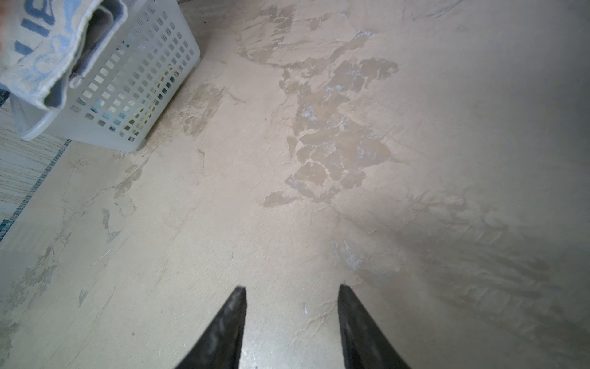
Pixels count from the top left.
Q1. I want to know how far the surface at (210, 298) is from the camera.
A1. 0.183 meters.

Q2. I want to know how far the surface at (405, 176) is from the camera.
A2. 0.154 meters.

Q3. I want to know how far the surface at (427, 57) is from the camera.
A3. 0.182 meters.

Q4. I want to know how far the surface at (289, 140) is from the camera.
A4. 0.211 meters.

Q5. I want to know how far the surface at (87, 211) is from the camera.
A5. 0.326 meters.

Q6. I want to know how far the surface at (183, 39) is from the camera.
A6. 0.310 meters.

